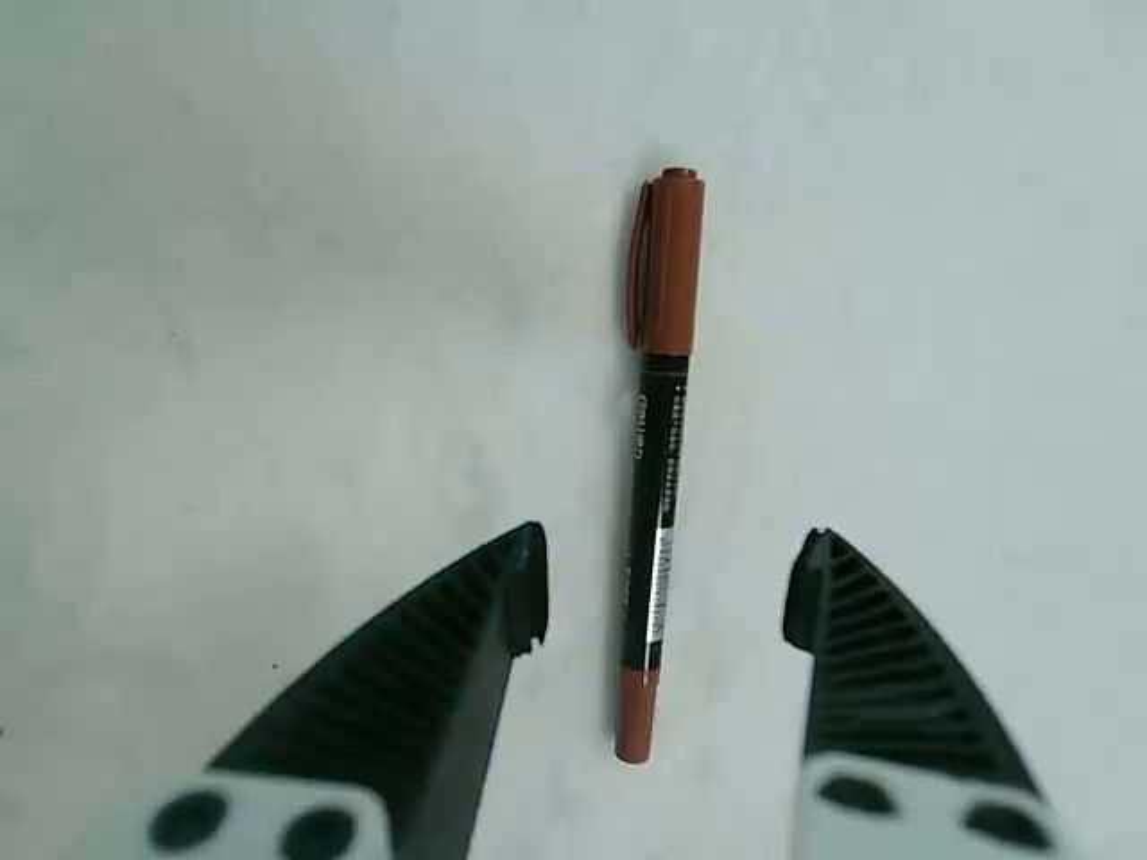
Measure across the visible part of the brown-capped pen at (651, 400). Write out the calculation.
Actual span ~ 15.0 cm
Edge pixels: (622, 759), (671, 167)
Span in the image = sqrt((671 - 622)**2 + (759 - 167)**2) = 594 px
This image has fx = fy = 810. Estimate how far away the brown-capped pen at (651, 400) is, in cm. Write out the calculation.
Distance from the camera = focal length * actual span / span in the image = 810 * 15.0 / 594 = 20.5 cm
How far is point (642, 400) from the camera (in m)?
0.20
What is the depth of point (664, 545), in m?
0.20
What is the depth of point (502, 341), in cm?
19.4
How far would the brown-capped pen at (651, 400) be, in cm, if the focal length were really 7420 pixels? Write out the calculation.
Distance from the camera = focal length * actual span / span in the image = 7420 * 15.0 / 594 = 187.4 cm
